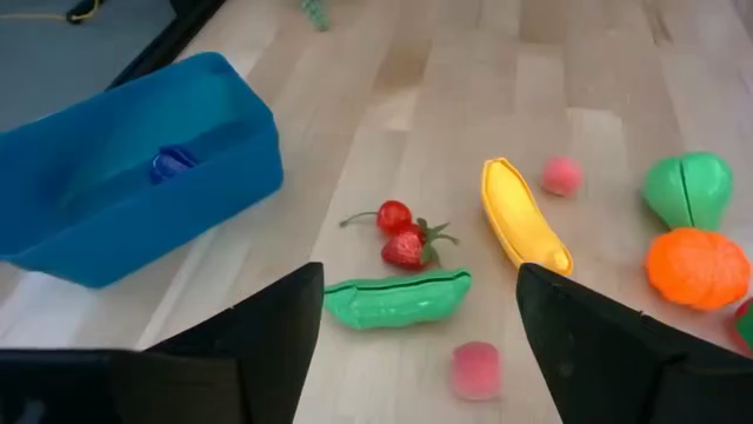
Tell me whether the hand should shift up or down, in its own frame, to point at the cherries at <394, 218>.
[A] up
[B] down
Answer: B
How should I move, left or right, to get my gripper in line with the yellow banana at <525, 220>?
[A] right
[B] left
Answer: A
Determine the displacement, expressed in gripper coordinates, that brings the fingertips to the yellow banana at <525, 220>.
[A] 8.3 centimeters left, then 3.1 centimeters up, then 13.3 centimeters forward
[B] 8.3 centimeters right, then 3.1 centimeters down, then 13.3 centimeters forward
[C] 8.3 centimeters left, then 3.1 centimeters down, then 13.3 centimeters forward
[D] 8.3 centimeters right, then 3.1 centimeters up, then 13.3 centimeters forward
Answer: B
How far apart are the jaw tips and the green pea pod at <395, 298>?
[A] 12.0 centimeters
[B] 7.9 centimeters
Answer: A
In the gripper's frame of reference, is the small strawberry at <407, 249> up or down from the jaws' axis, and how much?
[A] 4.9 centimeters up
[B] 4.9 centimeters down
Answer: B
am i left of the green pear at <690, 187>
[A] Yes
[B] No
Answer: A
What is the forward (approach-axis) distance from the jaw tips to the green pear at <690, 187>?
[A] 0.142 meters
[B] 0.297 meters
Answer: A
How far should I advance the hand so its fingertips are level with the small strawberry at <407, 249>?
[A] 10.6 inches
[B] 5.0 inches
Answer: B
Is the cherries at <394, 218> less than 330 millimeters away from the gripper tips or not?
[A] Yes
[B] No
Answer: A
